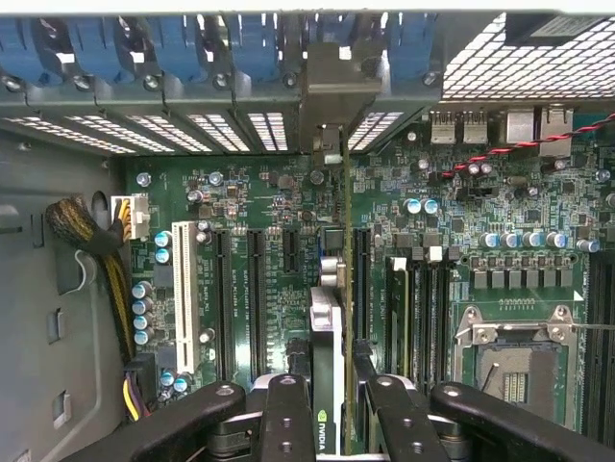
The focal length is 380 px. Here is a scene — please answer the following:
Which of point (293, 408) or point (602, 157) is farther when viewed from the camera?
point (602, 157)

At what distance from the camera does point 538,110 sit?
0.193 meters

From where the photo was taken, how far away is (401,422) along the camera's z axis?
8.4 cm

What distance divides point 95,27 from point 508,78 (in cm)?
15.1

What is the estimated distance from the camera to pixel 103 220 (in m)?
0.207

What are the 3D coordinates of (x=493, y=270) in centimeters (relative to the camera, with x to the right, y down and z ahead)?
(11.1, 2.1, 22.4)

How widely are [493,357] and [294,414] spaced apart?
185 millimetres

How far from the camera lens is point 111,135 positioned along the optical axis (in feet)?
0.520

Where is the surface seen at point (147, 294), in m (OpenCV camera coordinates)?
(-0.093, 0.034, 0.220)

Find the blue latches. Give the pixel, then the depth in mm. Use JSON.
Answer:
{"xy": [177, 53], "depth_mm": 98}

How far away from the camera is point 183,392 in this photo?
22.8 centimetres

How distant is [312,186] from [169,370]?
138 millimetres

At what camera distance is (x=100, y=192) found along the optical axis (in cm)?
20.6

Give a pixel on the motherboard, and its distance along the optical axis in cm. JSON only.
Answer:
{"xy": [251, 192], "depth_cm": 22.1}

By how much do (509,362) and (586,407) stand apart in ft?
0.193

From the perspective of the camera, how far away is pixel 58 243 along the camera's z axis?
0.549ft

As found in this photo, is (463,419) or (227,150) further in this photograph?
(227,150)

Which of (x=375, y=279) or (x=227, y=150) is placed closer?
(x=227, y=150)

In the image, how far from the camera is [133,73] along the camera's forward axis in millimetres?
106

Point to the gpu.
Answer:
(327, 312)
